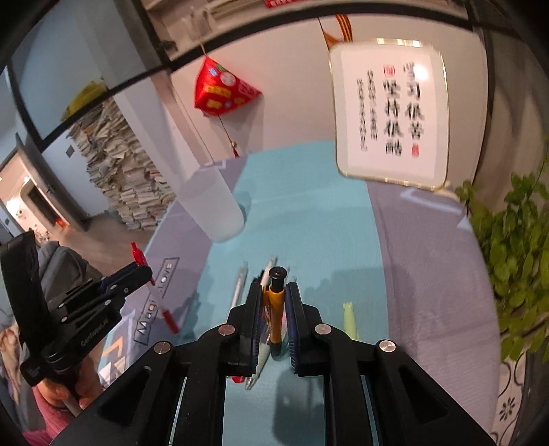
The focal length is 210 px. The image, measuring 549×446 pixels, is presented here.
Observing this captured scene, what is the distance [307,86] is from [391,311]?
60.3cm

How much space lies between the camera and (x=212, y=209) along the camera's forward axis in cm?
28.7

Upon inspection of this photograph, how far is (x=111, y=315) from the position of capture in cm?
11.8

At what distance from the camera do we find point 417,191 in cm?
27.1

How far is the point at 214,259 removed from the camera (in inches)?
12.44

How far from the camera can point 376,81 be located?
0.233 meters

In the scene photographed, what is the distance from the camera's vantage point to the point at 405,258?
0.714 ft

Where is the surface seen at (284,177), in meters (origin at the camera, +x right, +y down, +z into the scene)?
(0.022, -0.109, 0.394)

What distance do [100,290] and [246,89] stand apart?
0.596 m

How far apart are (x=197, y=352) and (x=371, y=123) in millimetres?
353

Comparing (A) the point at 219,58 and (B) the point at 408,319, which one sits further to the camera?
(A) the point at 219,58

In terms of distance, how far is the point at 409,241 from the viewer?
0.229 m

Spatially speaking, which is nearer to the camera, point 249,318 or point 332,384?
point 332,384

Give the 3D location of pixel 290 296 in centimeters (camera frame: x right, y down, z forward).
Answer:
(0.9, 3.2, 10.5)

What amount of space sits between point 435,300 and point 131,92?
3.156 ft

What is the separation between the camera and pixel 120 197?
4.036ft

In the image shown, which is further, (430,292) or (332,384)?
(430,292)

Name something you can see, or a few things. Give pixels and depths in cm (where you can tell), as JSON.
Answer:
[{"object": "frosted plastic cup", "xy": [211, 209], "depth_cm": 28.7}, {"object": "potted plant", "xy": [515, 247]}, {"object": "light green highlighter", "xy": [349, 317], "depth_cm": 19.8}, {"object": "orange pen", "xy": [275, 309], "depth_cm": 12.3}]
